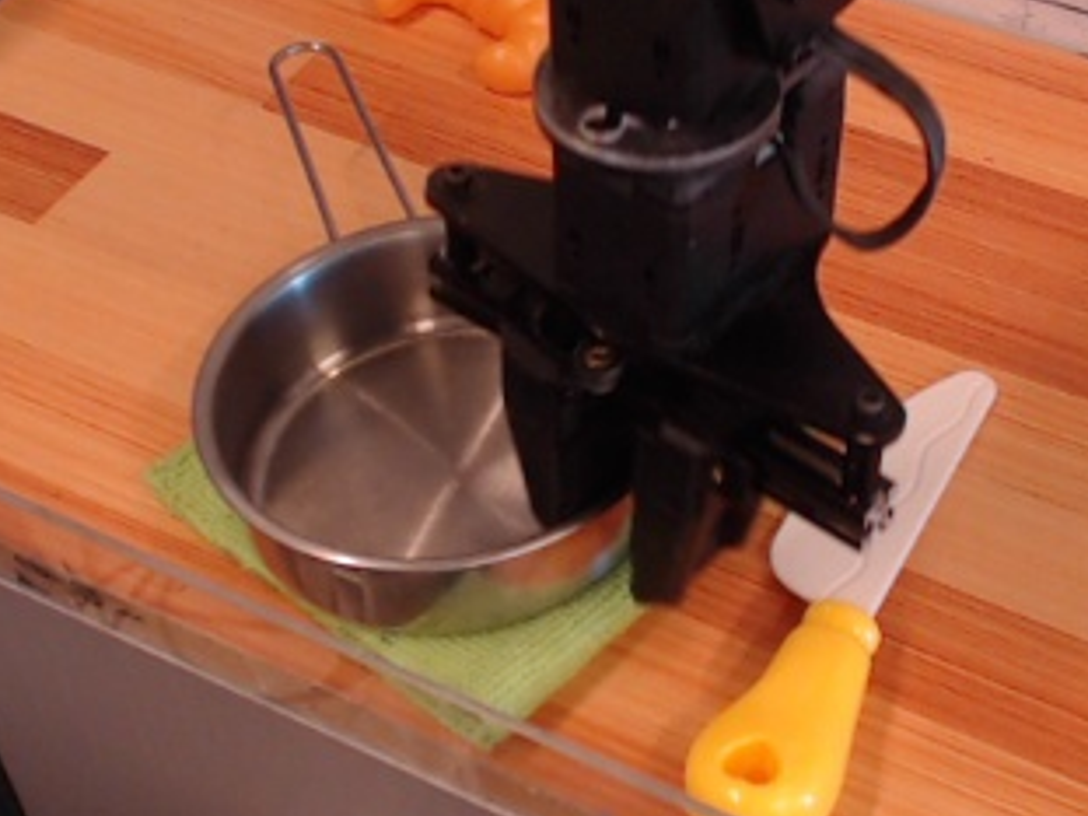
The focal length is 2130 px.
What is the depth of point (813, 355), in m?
0.358
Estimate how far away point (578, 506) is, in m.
0.413
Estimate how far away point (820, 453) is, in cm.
36.6
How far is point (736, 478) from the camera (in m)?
0.368
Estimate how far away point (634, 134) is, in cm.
32.8
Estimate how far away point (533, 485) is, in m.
0.407
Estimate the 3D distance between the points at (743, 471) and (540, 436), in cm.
4.5
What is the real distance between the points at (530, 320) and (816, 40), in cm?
8.4
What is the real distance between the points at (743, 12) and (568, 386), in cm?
9.7
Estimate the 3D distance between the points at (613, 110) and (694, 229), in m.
0.024
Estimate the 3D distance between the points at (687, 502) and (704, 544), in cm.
1.0
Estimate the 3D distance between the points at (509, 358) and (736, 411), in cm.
4.7
